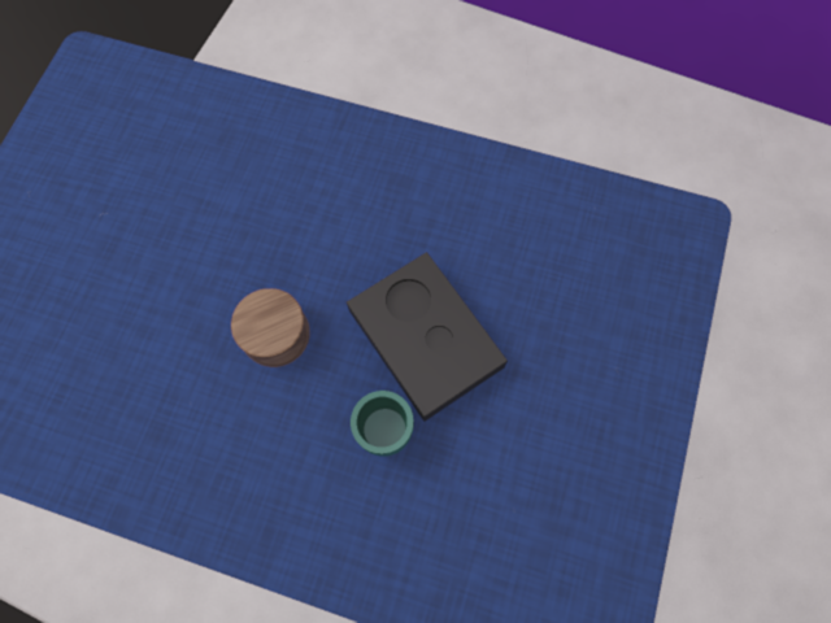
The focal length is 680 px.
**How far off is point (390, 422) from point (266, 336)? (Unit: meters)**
0.102 m

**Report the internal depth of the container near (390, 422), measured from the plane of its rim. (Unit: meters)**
0.031 m

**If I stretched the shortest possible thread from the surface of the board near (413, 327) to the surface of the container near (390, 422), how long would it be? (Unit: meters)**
0.005 m

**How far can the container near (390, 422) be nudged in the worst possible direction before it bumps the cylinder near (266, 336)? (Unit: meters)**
0.061 m

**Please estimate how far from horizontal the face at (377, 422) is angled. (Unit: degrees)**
1 degree

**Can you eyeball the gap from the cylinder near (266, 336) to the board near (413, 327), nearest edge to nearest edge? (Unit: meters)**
0.030 m

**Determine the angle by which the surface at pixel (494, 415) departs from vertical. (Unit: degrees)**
90 degrees

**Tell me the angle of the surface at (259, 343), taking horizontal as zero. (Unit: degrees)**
0 degrees

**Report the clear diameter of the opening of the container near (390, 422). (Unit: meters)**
0.032 m

